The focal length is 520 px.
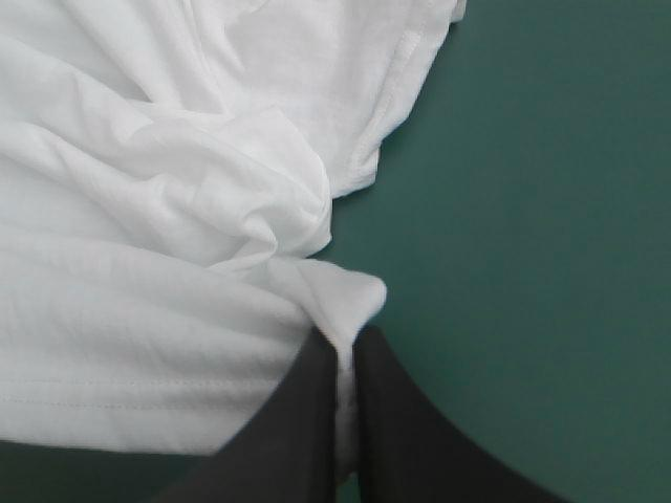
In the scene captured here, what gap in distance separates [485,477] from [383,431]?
0.056 ft

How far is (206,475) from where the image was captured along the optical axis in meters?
0.065

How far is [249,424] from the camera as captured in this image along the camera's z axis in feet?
0.260

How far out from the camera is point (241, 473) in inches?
2.58

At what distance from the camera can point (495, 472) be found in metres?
0.065

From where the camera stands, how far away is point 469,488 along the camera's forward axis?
0.061m

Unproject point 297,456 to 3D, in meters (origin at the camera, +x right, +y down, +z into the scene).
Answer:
(-0.005, 0.031, 0.070)

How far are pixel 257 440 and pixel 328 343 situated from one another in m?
0.035

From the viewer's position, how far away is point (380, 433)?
0.076m

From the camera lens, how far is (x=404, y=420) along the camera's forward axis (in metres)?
0.079

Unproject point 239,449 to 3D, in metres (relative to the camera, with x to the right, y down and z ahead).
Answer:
(-0.013, 0.031, 0.072)

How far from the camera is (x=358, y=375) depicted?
99 mm

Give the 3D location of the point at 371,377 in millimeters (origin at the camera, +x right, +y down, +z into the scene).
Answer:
(7, 27, 93)

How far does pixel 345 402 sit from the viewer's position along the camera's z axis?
10.8cm
